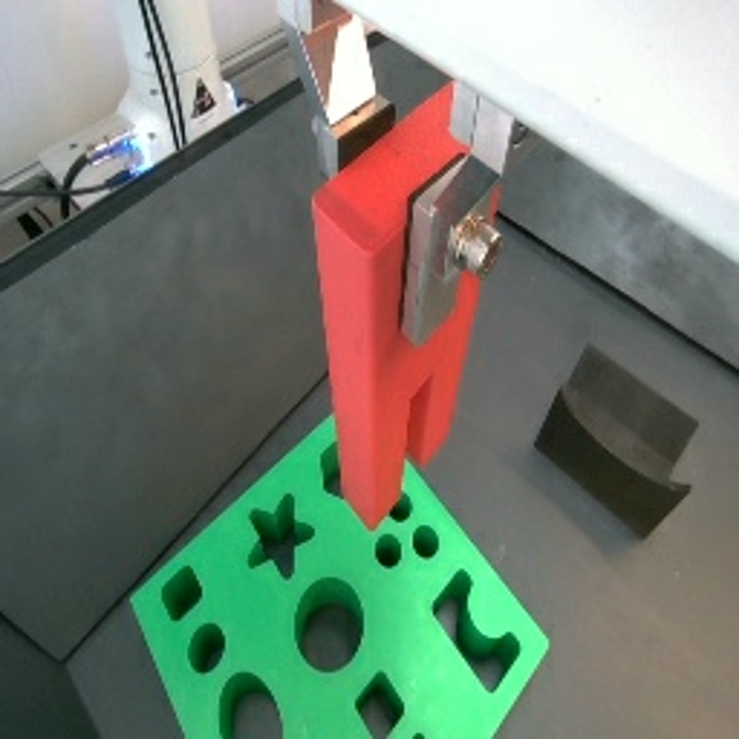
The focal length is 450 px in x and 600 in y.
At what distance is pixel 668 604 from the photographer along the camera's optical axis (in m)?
0.401

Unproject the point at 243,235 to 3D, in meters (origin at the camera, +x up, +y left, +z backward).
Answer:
(0.103, 0.117, -0.454)

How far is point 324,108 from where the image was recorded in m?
0.122

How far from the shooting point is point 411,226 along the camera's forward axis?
0.119 metres

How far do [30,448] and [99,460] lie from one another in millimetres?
49

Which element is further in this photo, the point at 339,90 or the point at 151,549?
the point at 151,549

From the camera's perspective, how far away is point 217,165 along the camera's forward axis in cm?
44.1

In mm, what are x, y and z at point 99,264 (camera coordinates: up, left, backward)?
(70, 223, -384)

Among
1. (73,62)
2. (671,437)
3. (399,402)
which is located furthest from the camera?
(73,62)

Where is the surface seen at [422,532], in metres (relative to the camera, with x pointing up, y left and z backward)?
(-0.103, -0.053, -0.387)

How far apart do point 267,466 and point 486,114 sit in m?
0.399

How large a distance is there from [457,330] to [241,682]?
0.276 meters

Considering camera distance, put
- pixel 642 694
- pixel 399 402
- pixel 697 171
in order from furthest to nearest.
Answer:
pixel 642 694
pixel 399 402
pixel 697 171

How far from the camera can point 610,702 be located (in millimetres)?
364

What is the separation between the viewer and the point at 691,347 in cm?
54.5

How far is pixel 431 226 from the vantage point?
11.1 centimetres

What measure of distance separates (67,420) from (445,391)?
0.324 m

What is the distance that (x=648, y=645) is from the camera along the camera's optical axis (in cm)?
38.5

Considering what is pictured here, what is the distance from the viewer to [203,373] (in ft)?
1.419

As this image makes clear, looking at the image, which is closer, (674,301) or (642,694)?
(642,694)

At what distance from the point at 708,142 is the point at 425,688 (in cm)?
32.6

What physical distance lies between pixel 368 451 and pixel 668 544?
395 millimetres

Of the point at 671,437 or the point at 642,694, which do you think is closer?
the point at 642,694
